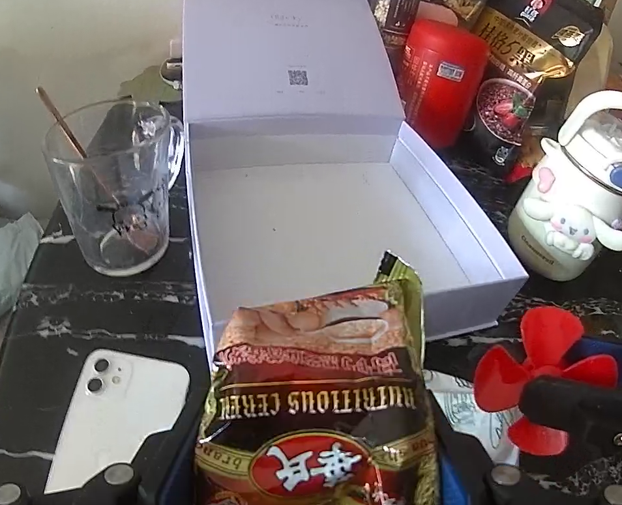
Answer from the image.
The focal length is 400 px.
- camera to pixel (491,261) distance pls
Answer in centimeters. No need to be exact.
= 30
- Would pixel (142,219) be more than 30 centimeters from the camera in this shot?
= nope
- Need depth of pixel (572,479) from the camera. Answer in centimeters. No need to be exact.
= 21
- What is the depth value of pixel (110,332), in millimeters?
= 247
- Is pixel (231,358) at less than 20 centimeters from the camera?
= yep
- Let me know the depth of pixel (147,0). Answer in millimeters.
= 499
